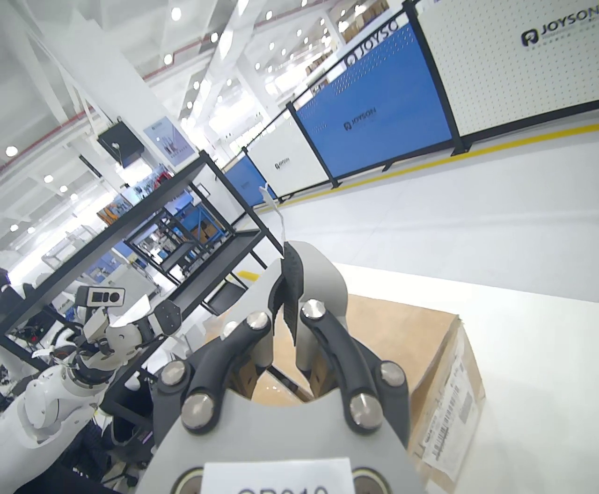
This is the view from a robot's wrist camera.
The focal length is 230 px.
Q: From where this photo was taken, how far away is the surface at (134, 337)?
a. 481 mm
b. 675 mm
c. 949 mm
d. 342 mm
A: d
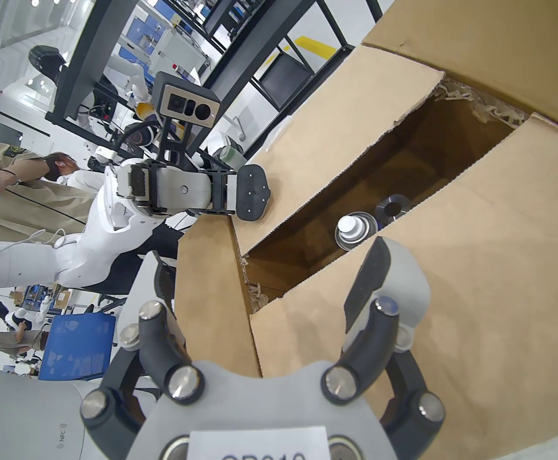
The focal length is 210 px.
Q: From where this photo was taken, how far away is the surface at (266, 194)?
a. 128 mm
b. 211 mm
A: b
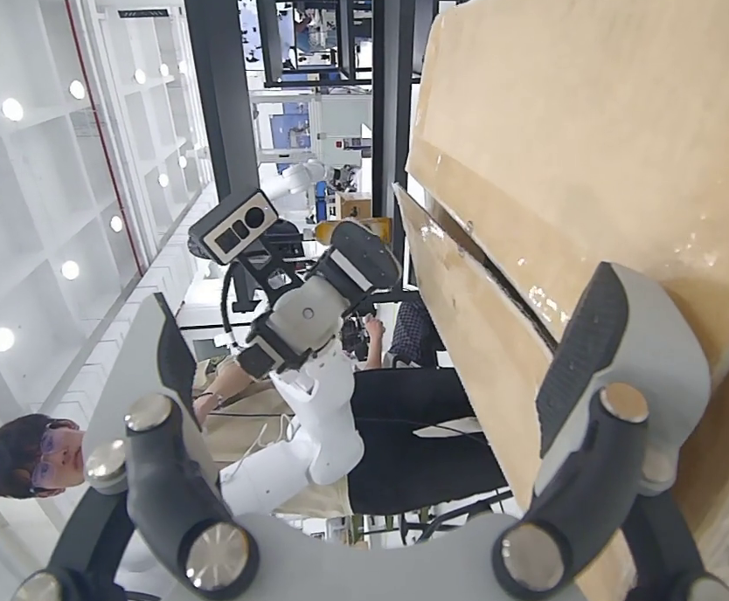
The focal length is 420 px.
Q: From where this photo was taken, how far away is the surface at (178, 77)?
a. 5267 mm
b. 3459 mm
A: a
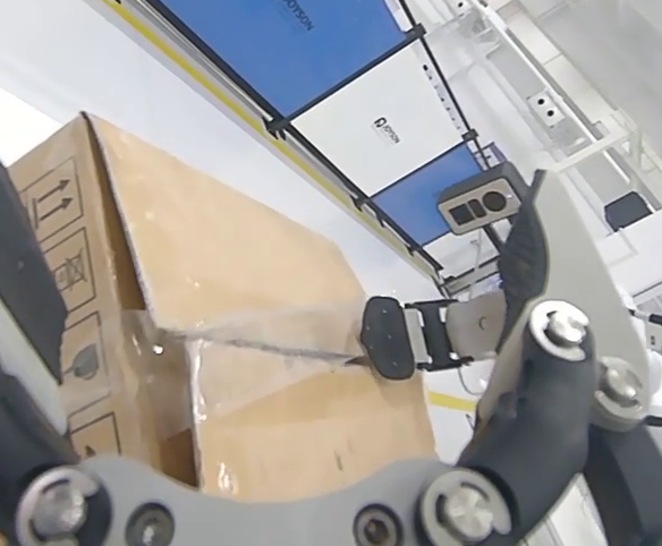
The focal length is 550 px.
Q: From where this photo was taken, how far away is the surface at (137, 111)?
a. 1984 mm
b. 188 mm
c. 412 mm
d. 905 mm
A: a
